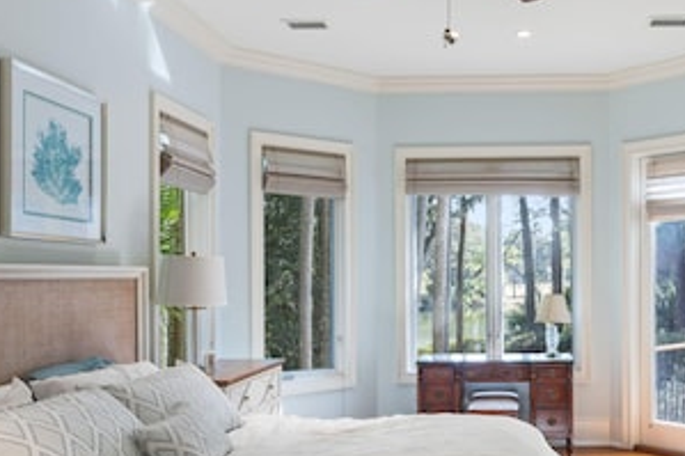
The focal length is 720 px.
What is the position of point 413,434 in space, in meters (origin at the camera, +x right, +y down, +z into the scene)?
(0.29, 0.82, 2.81)

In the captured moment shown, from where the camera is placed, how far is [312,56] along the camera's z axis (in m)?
5.23

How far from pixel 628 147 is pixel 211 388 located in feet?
11.7

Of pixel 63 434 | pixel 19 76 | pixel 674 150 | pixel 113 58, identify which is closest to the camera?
pixel 63 434

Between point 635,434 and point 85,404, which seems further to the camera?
point 635,434

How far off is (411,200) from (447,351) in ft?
3.99

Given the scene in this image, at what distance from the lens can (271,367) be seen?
14.4ft

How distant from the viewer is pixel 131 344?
12.3ft

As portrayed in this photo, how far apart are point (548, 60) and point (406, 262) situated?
6.03 ft

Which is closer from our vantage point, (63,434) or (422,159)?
(63,434)

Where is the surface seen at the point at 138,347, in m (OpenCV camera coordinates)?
(-0.97, 0.60, 3.78)

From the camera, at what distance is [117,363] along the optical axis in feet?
11.8

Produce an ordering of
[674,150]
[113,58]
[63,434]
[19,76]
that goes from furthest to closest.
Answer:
[674,150] → [113,58] → [19,76] → [63,434]

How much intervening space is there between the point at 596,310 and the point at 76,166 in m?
3.63

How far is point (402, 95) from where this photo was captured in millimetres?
5693

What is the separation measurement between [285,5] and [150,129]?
1015 mm

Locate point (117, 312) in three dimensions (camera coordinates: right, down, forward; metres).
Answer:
(-1.02, 0.41, 3.65)

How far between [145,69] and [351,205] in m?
1.88

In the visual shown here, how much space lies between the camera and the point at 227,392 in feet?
12.7

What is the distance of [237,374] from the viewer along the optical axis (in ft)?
13.1

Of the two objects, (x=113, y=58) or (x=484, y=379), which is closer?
(x=113, y=58)

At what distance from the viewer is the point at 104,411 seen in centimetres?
248

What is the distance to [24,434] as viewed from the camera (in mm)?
2172
